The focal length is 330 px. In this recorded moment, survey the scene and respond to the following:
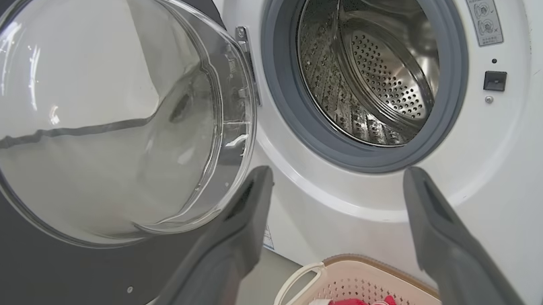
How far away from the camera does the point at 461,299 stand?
6.2 cm

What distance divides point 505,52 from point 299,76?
36.1 centimetres

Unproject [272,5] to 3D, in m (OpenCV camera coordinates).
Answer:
(0.000, -0.226, 0.511)

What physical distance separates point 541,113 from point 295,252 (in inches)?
21.84

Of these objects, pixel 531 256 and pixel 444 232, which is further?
pixel 531 256

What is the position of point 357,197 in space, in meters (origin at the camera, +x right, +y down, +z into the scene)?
(0.145, 0.077, 0.554)

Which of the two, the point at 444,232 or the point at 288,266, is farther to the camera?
the point at 288,266

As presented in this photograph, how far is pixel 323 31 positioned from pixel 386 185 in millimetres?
472

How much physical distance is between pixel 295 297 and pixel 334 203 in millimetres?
169

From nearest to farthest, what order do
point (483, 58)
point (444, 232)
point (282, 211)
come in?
1. point (444, 232)
2. point (483, 58)
3. point (282, 211)

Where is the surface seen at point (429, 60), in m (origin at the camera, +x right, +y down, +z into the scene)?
(0.352, -0.210, 0.702)

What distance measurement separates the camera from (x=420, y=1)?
0.354m

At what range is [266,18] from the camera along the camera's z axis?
1.737ft

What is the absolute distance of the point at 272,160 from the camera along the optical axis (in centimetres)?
64.2

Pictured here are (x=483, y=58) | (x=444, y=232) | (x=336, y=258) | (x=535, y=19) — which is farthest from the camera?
(x=336, y=258)

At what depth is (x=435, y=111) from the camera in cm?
39.4

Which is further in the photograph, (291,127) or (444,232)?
(291,127)

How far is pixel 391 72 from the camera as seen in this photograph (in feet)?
2.614

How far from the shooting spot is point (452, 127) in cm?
39.4

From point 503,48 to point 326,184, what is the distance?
359 mm

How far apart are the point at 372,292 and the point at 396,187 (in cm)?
21.7

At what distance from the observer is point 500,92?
333mm

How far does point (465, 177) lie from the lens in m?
0.400
